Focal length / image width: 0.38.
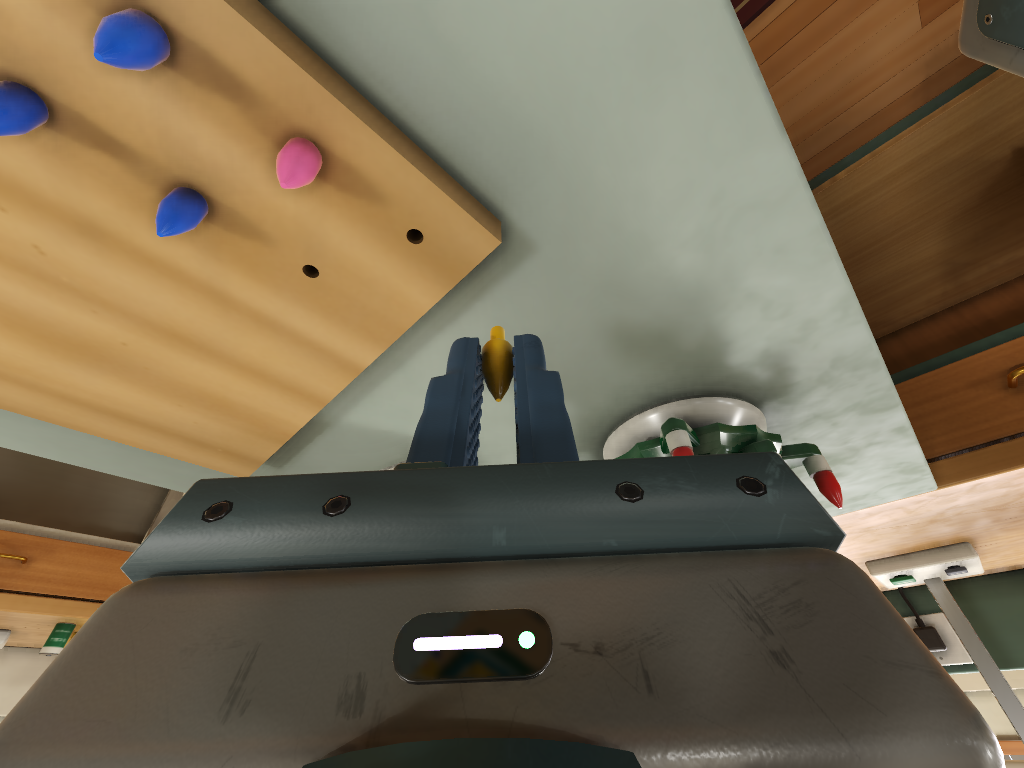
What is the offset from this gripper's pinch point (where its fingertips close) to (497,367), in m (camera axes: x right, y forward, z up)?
(0.000, -0.011, -0.004)

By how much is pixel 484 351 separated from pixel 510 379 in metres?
0.016

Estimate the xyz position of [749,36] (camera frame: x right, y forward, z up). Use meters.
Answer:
(0.480, 0.833, 0.702)

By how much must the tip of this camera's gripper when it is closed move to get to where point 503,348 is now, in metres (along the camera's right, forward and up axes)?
(0.002, -0.006, 0.003)

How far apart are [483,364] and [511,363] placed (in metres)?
0.011

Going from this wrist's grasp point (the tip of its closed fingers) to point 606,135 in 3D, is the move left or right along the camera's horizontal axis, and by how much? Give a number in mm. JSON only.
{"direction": "right", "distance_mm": 45}

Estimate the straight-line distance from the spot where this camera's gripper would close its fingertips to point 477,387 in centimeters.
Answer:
2.5

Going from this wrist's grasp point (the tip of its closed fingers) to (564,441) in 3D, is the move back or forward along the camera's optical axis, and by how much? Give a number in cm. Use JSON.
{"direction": "back", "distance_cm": 6.1}

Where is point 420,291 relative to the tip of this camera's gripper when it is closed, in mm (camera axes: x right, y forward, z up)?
(-41, 46, 37)

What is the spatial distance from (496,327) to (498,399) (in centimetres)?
3.5

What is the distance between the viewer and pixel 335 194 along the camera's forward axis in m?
0.170

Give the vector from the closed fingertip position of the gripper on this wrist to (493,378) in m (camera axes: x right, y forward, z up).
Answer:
(-0.001, -0.012, -0.008)

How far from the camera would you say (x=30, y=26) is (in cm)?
12.7

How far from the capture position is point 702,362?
28.4 centimetres

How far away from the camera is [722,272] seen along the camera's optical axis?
22.7 cm

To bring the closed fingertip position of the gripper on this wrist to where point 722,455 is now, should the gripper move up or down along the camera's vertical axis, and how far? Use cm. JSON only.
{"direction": "down", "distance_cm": 2.4}

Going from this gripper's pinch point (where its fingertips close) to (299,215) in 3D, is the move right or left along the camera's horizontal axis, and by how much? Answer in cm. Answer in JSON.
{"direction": "left", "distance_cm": 8.5}

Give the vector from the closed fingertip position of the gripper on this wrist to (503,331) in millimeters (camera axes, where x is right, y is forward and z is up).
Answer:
(2, 6, 11)

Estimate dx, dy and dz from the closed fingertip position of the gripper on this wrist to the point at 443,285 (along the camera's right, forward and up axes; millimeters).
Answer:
(-29, 43, 39)

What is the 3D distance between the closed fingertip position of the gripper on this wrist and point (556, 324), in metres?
0.099
